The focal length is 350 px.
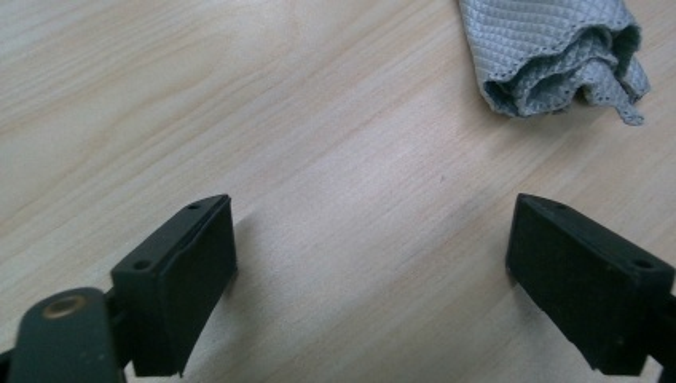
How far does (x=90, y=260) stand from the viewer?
0.103m

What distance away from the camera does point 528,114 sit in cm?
10.6

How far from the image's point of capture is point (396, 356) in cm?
9.5

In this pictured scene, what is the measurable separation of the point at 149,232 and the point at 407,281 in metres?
0.080

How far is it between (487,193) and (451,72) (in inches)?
1.86

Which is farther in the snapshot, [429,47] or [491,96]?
[429,47]

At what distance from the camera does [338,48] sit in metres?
0.130

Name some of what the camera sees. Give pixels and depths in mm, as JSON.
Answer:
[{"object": "cloth", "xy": [549, 55], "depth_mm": 95}]

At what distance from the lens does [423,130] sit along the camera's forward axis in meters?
0.118

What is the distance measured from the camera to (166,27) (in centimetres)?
13.2

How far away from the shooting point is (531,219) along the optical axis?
0.081 m

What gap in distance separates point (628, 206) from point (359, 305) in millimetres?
92

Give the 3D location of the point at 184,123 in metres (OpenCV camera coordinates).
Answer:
(-0.053, -0.023, 0.119)

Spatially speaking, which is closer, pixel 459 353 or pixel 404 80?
pixel 459 353

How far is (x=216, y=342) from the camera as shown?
96mm

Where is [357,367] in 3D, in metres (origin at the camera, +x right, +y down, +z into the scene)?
(0.005, 0.048, 0.094)

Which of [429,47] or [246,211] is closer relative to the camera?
[246,211]

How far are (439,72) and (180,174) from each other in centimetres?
9.7
